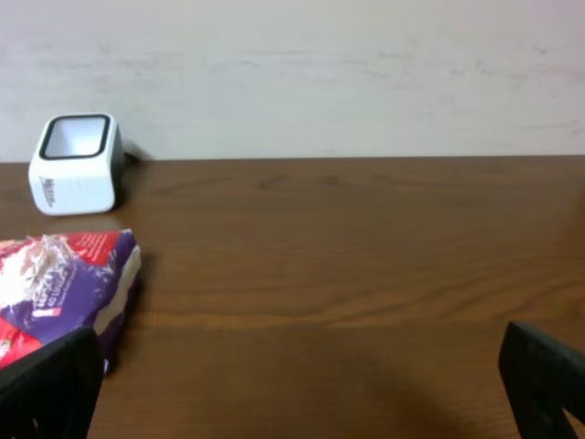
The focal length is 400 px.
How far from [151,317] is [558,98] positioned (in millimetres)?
622

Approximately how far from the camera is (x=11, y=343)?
237 millimetres

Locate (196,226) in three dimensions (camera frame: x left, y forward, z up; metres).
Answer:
(0.106, 0.442, -0.007)

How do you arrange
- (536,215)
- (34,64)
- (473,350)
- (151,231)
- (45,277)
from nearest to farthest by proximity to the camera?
1. (45,277)
2. (473,350)
3. (151,231)
4. (536,215)
5. (34,64)

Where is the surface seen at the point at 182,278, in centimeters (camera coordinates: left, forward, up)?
(10.2, 36.6, -5.5)

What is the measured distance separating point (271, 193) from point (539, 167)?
400 mm

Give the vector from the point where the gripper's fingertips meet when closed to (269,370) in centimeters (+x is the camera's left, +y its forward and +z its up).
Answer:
(1.6, 18.6, -7.2)

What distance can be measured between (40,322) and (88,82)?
40.0cm

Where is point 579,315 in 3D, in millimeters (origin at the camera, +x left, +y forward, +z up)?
(-239, 325, -80)

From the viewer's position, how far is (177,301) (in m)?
0.339

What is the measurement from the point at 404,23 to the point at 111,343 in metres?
0.501

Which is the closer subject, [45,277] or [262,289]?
[45,277]

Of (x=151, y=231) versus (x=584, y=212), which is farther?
(x=584, y=212)

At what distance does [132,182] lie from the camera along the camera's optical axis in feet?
1.753

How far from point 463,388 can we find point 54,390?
0.264 metres

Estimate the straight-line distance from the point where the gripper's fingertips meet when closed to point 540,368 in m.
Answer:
0.053

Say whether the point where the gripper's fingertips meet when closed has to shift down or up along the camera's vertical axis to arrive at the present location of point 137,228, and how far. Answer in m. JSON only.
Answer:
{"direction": "up", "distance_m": 0.024}

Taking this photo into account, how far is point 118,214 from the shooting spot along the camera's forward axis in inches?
18.21

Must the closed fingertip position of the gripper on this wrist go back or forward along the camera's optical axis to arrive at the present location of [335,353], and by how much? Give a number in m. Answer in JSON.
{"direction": "forward", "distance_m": 0.198}

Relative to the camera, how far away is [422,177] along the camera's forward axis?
0.547 m

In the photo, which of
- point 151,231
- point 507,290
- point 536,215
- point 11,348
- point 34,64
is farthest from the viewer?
point 34,64

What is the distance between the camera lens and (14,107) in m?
0.548

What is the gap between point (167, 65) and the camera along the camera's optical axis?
0.529 meters

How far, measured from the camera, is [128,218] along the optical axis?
455mm

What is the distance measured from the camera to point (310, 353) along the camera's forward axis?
0.293 m

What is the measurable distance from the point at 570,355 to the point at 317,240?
34.3 centimetres

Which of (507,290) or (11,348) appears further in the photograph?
(507,290)
